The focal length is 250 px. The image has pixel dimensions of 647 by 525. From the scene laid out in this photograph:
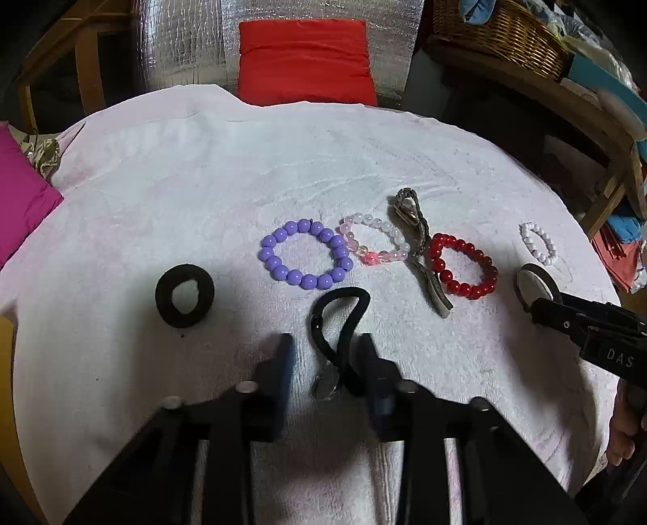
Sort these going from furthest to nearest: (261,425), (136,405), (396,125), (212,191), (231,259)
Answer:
(396,125) > (212,191) > (231,259) > (136,405) > (261,425)

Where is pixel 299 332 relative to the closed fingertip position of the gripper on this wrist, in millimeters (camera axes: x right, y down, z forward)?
(-12, -5, 2)

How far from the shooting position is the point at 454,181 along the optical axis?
0.824 feet

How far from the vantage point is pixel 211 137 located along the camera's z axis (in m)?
0.29

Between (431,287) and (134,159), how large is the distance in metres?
0.44

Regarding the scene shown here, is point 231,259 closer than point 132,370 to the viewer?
No

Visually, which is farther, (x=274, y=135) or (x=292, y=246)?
(x=274, y=135)

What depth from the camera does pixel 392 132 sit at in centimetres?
33.4

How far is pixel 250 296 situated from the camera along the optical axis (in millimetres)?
143

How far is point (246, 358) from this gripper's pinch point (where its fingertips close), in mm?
41

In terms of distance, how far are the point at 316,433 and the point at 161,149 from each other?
0.41 metres

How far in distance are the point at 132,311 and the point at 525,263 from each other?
0.33m

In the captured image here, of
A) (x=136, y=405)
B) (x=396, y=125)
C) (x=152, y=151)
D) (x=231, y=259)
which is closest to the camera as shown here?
(x=136, y=405)

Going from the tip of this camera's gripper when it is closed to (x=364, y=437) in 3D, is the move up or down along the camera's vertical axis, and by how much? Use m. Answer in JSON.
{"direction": "down", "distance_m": 0.043}

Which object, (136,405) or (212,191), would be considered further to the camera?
(212,191)

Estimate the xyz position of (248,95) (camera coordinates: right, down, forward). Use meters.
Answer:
(-0.191, -0.473, 0.497)

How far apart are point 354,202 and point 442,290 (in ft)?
0.34

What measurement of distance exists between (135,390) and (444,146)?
1.554ft

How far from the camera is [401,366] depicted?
12.2cm

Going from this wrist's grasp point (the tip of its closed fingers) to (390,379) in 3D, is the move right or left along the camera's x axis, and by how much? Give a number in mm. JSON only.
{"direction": "right", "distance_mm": 26}

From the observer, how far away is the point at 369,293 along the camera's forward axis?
0.471ft

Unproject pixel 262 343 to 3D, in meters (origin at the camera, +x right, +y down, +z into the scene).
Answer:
(-0.032, 0.035, 0.127)

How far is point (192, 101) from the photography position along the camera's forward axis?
0.33 meters

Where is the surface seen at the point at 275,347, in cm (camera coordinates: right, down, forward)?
(-2.5, 3.7, 12.6)

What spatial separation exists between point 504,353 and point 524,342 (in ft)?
0.09

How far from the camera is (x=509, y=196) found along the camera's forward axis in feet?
0.86

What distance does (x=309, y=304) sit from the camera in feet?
0.47
